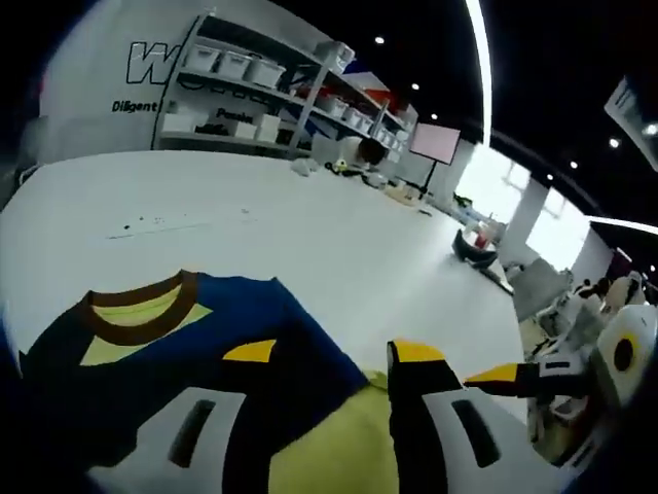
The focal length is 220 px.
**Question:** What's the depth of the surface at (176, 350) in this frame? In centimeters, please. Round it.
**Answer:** approx. 13 cm

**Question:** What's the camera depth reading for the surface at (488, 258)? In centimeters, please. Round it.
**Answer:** approx. 59 cm

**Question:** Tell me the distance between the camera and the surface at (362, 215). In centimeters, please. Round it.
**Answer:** approx. 63 cm

